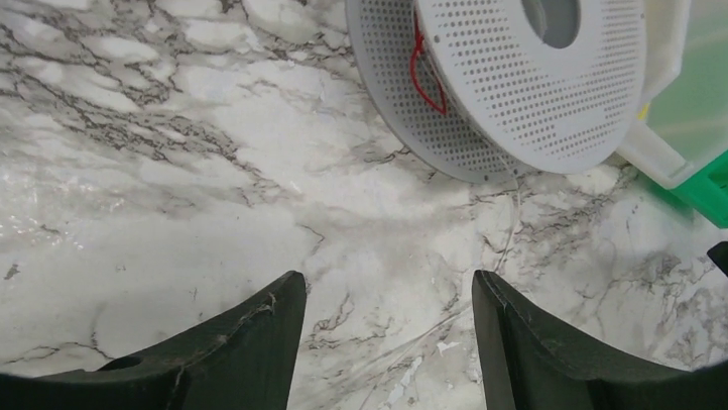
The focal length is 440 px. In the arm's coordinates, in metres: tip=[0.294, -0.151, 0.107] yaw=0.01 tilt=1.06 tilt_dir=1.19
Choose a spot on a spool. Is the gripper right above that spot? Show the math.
Spool: pixel (526, 69)
Going straight down, the gripper lands at: (294, 271)
Error right in the picture: about 0.100 m
Error up in the picture: about 0.107 m
Picture right, in the arm's axes = (cos(yaw), sin(yaw)) = (cos(0.01), sin(0.01)) = (1.000, 0.010)
Picture up, in the arm's axes = (-sin(yaw), cos(yaw)) = (-0.010, 1.000)
Move = error right * picture right + error up * picture up = 0.100 * (1.000, 0.010) + 0.107 * (-0.010, 1.000) = (0.099, 0.108) m
New position = tip + move = (0.294, -0.151) + (0.099, 0.108) = (0.393, -0.043) m
Distance to move = sqrt(0.099^2 + 0.108^2) = 0.147 m
Lined up (within 0.02 m)? 0.147 >= 0.02, so no
